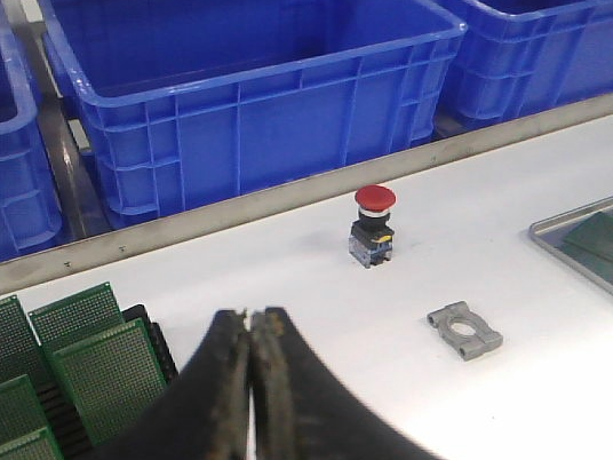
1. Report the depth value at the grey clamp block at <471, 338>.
~18.5 in
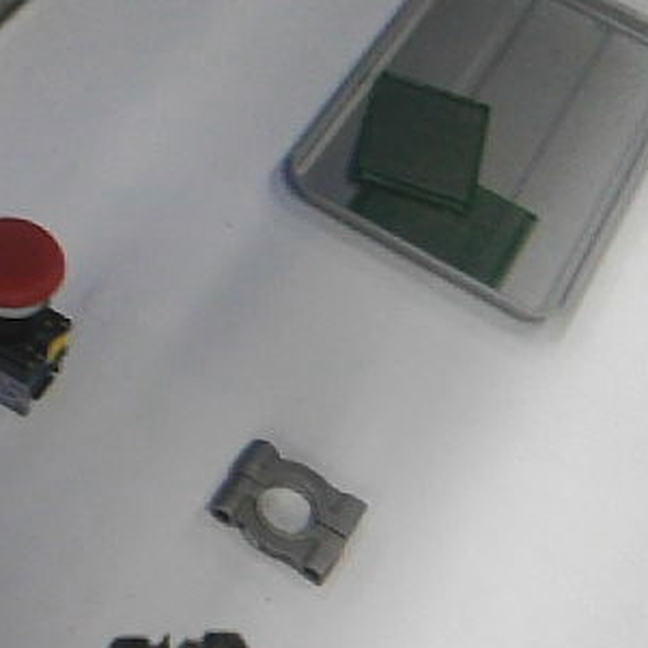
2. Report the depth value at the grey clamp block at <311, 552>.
~15.7 in
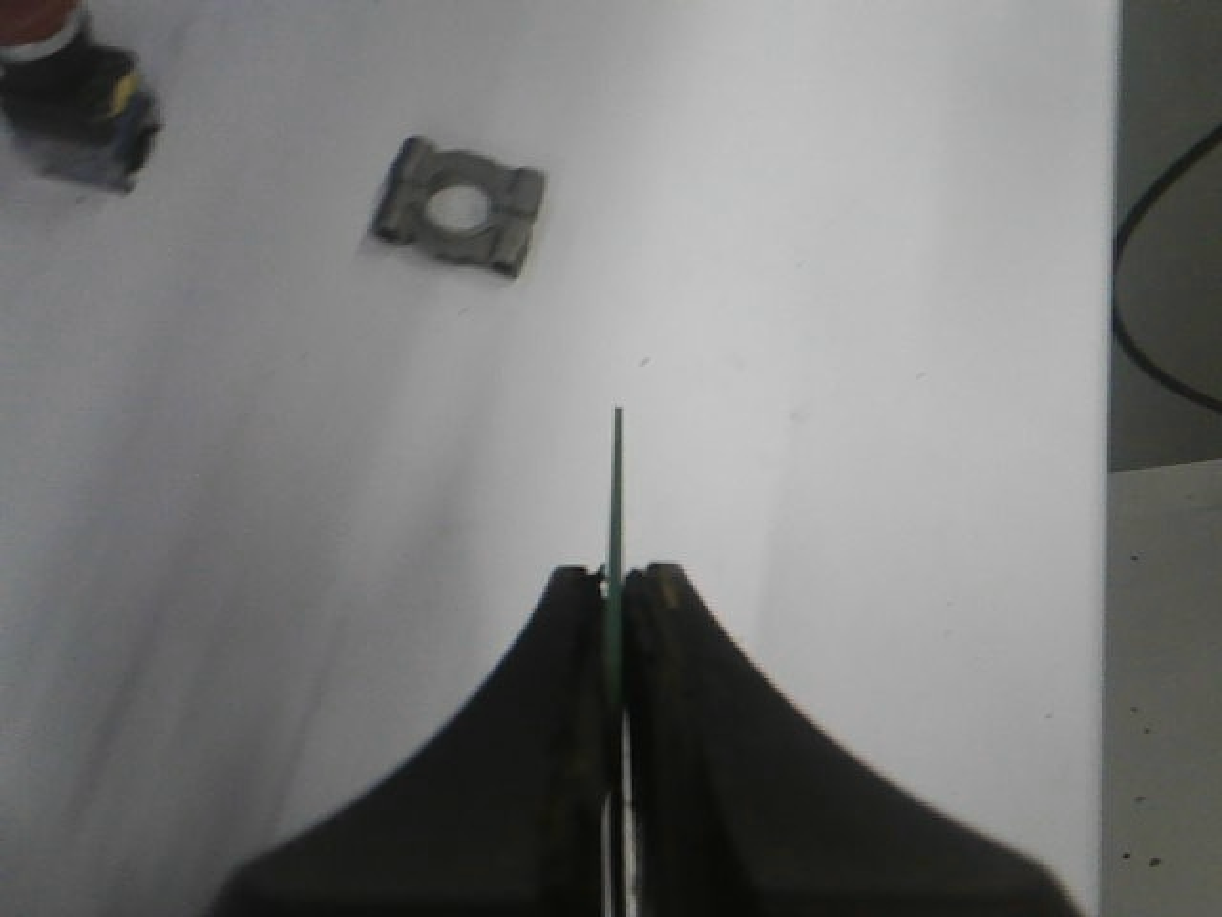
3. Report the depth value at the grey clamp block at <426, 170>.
~12.6 in
